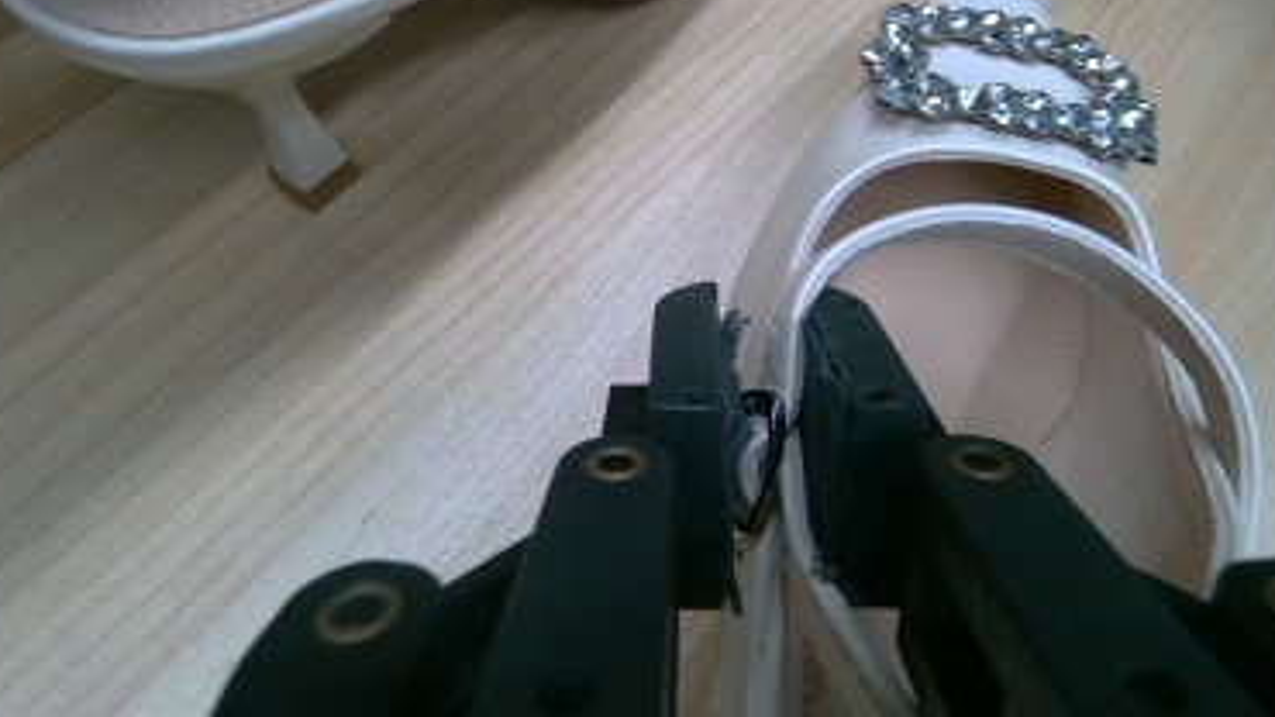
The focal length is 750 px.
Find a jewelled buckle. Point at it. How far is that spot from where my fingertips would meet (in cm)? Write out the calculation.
Where the fingertips would meet: at (743, 353), depth ≈ 11.4 cm
Jewelled buckle: at (1107, 125), depth ≈ 13.1 cm
Ahead = object depth - fingertip depth = 13.1 - 11.4 = 1.7 cm
Right of the fingertips ≈ 6.6 cm
Down from the fingertips ≈ -3.9 cm
Distance = √(ahead² + right² + down²) = √(1.7² + 6.6² + (-3.9)²) = 7.9 cm
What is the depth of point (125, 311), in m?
0.16
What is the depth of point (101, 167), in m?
0.17
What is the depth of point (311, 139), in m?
0.16
